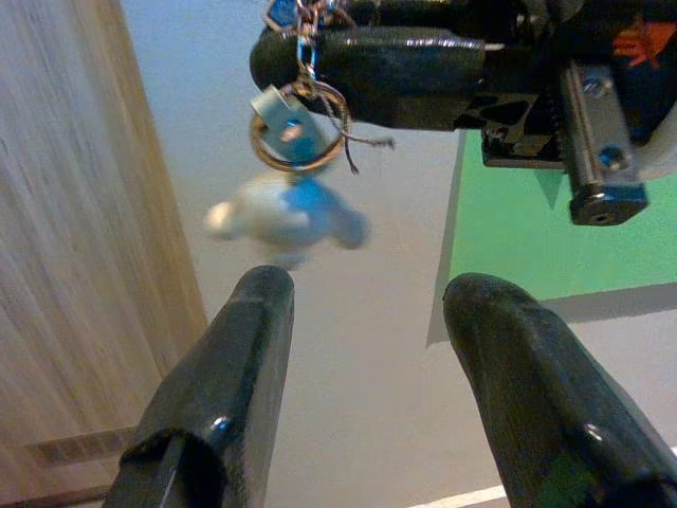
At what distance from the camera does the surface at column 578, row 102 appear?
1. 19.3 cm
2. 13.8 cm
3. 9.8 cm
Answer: 3
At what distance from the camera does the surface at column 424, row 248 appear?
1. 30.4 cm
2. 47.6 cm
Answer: 2
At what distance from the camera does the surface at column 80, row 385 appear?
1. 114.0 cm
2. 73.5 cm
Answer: 2
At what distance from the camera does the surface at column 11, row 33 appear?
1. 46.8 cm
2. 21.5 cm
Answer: 1
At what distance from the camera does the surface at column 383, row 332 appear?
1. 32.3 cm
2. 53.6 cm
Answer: 2
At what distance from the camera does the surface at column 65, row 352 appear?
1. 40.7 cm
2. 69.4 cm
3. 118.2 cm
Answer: 2
